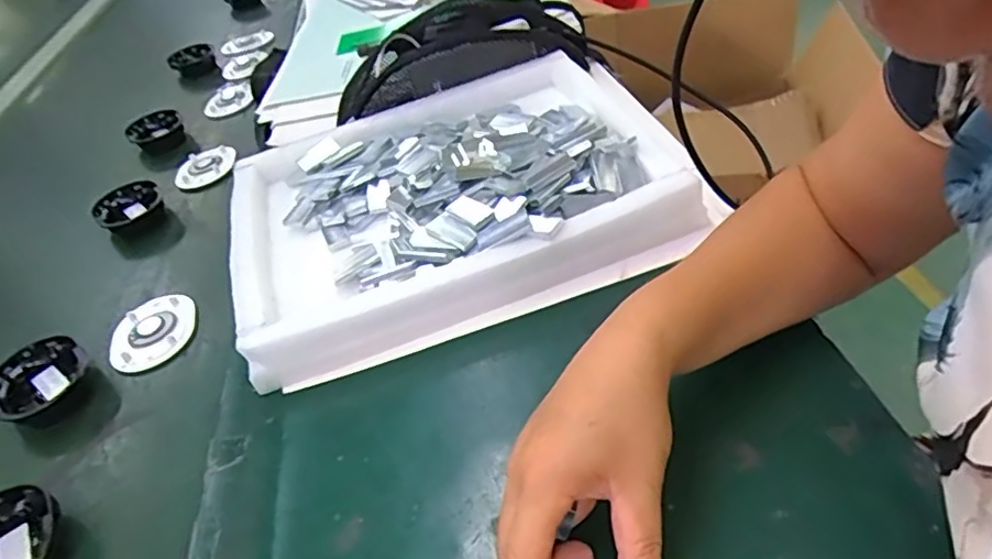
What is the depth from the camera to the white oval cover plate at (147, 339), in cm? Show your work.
Edges: (108, 358), (197, 310)
True size across the line of sight ~ 8.7 cm
Size in the image = sqrt((197 - 108)**2 + (358 - 310)**2) = 101 px
Focal length ~ 640 px
Depth = focal length * true size / size in the image = 640 * 8.7 / 101 = 55.1 cm
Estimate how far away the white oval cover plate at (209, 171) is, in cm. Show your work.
Edges: (174, 178), (235, 160)
True size across the line of sight ~ 7.6 cm
Size in the image = sqrt((235 - 174)**2 + (178 - 160)**2) = 64 px
Depth = focal length * true size / size in the image = 640 * 7.6 / 64 = 76.0 cm
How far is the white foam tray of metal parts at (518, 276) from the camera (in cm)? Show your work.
Edges: (232, 314), (690, 159)
True size across the line of sight ~ 42.9 cm
Size in the image = sqrt((690 - 232)**2 + (314 - 159)**2) = 484 px
Depth = focal length * true size / size in the image = 640 * 42.9 / 484 = 56.7 cm
